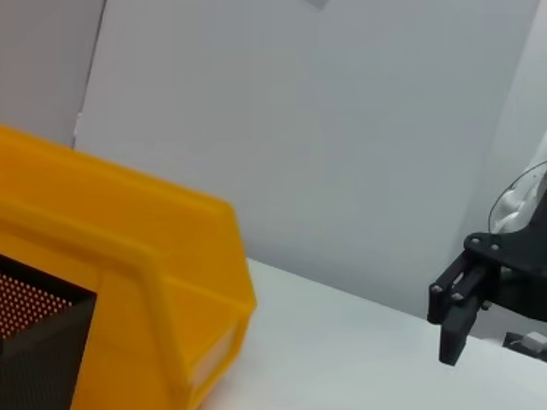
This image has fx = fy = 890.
Pixel x=223, y=299 is at a depth of 577 mm.
The z-distance from the camera to pixel x=372, y=85 is 854 mm.
Pixel x=246, y=394 is at a depth of 593 mm.
The additional distance from the camera to pixel x=155, y=68, beyond pixel x=53, y=356, is 499 mm.
Pixel x=378, y=188 sits 873 mm from the camera.
